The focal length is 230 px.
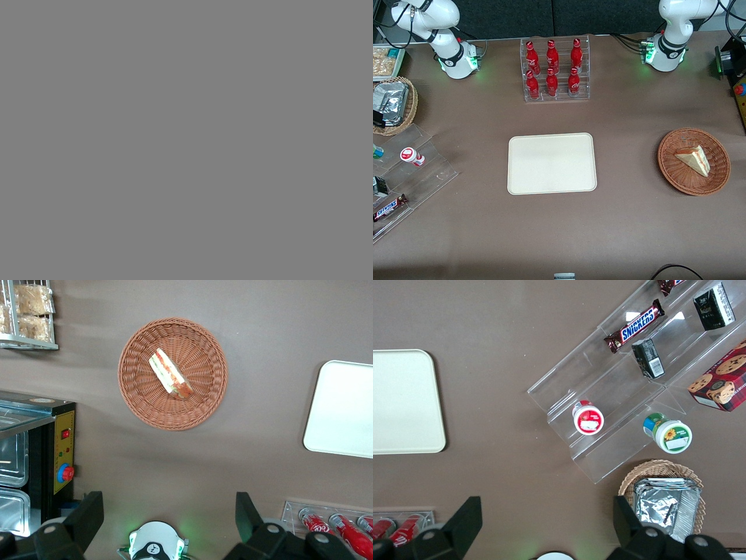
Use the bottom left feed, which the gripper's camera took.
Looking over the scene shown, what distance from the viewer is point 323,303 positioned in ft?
1.954

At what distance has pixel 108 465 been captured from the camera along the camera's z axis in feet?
2.383

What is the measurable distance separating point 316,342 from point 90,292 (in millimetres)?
637

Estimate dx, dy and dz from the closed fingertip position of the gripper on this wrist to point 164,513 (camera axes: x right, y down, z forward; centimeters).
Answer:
(-6.8, 25.3, 59.2)

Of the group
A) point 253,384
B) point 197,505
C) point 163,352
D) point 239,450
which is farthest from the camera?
point 197,505

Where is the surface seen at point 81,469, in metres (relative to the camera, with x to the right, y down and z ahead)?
(-0.348, 0.151, 0.733)

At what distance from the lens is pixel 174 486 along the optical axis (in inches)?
28.80

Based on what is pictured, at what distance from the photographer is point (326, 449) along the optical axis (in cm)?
67.8

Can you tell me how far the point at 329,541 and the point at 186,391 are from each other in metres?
0.518

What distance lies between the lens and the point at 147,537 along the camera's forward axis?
2.277 feet

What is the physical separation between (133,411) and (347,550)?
23.03 inches

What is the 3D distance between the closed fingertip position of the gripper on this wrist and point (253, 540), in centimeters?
7.9

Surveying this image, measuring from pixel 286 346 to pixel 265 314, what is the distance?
0.104 meters

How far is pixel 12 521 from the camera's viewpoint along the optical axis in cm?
63.0

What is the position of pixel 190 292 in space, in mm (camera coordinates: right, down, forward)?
(6, -352, 604)

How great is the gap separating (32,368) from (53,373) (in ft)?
0.205

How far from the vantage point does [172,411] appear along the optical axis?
0.661 m

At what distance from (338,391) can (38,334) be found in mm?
853

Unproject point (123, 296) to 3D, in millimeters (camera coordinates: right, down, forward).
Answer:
(-177, -346, 615)

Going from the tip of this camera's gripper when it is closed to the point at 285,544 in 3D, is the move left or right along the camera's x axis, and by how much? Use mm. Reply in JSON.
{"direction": "right", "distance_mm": 54}

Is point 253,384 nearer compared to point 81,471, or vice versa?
point 253,384

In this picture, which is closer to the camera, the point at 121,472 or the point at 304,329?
the point at 304,329

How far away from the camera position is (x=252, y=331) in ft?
2.031

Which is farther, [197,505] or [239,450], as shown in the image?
[197,505]

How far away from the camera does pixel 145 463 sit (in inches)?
28.31

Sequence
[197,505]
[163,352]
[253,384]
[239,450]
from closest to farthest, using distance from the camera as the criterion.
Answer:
[163,352] → [253,384] → [239,450] → [197,505]

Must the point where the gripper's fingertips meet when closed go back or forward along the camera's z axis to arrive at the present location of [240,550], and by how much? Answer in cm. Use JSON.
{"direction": "back", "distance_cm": 8.0}
